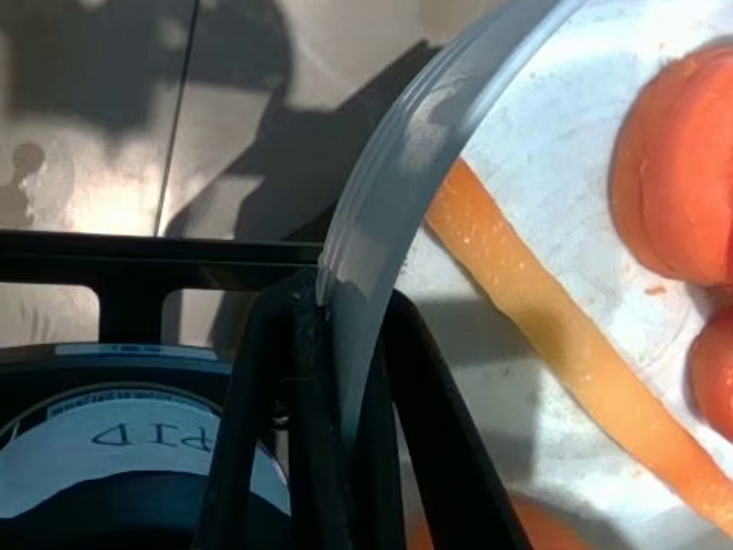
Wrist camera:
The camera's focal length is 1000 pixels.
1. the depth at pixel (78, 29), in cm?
Roughly 65.6 centimetres.
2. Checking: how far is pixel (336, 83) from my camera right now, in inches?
28.1 inches or so.
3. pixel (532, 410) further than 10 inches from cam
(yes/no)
No
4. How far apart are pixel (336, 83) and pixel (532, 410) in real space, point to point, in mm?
The distance is about 540 millimetres.
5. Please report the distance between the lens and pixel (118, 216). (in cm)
The depth is 70.1 centimetres.
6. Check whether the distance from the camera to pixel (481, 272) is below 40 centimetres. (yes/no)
Yes
